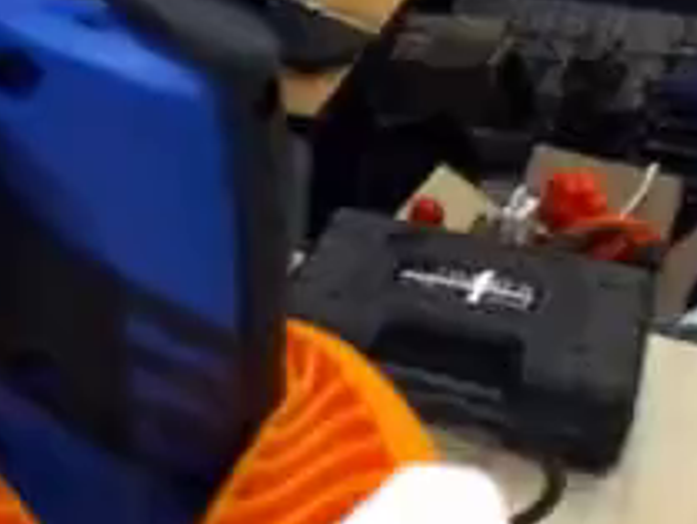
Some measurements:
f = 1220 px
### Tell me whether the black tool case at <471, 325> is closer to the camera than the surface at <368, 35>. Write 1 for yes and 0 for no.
1

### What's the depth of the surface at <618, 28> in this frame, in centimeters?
About 368.9cm

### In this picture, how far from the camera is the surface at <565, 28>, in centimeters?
About 349.9cm

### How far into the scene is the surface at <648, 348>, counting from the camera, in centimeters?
About 95.4cm

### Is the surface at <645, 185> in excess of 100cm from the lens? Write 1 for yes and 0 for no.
1

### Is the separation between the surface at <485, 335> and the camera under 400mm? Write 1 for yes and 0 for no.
0

